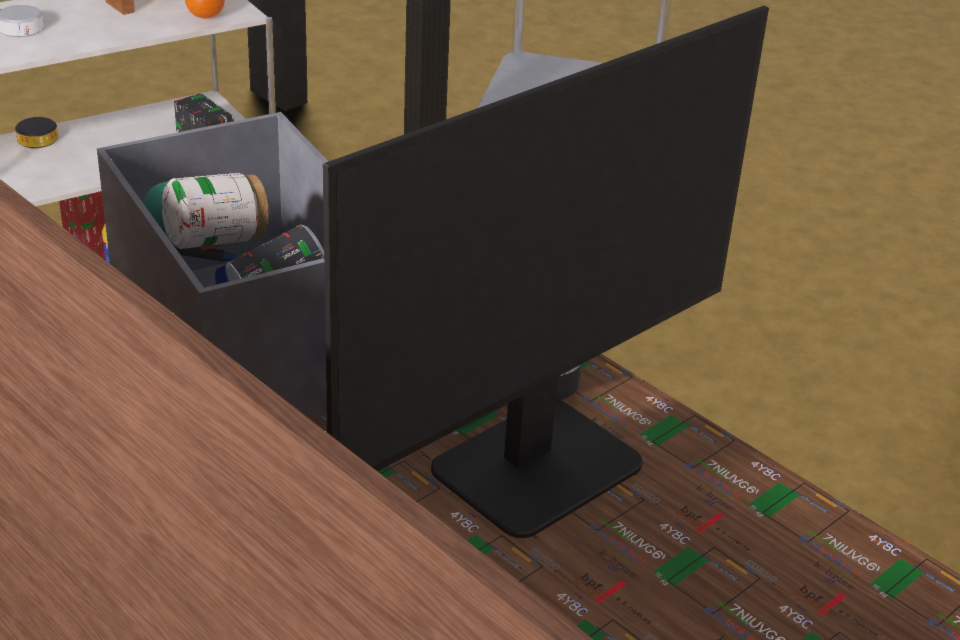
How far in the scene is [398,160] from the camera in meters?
1.323

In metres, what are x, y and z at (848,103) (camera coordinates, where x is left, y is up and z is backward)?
(-1.222, 0.718, -4.776)

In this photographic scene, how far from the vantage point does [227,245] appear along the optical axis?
81.10 inches

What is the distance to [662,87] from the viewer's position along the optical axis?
1551 millimetres

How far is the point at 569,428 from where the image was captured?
178.6cm

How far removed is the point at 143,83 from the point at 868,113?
2362 millimetres

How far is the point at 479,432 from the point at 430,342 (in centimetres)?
33.4

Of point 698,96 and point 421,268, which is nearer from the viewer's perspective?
point 421,268

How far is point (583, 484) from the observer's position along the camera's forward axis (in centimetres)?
170.1

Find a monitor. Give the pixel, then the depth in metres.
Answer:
(530,264), 1.534 metres

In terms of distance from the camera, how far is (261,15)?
293.1cm

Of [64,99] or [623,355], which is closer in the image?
[623,355]

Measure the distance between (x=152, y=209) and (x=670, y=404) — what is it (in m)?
0.709

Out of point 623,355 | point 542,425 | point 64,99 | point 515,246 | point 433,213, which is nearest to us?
point 433,213

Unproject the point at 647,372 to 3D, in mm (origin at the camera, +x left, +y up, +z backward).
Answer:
(-404, -127, -3478)

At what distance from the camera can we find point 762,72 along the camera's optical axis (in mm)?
4947

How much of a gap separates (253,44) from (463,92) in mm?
693

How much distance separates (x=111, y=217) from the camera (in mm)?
1910
